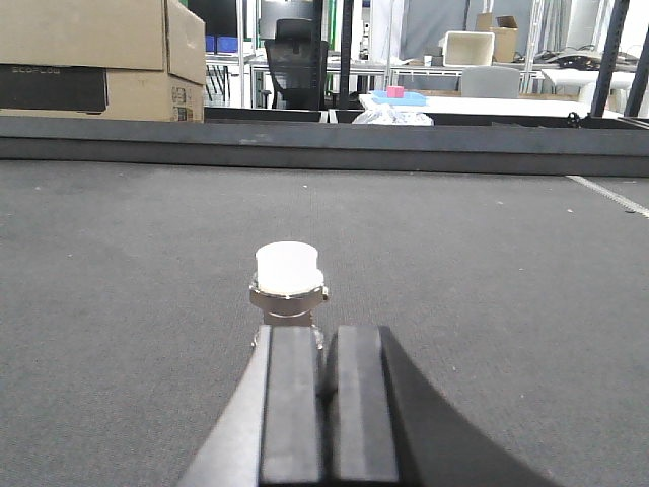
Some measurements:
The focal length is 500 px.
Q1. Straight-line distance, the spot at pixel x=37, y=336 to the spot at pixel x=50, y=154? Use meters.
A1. 0.613 m.

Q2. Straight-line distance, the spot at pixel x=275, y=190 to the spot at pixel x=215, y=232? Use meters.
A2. 0.196 m.

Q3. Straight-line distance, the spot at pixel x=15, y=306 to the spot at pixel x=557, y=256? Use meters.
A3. 0.558 m.

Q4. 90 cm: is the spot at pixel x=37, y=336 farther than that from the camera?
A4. No.

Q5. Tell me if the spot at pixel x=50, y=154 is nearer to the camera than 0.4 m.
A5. No.

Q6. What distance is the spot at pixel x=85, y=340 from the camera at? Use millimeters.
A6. 395 mm.

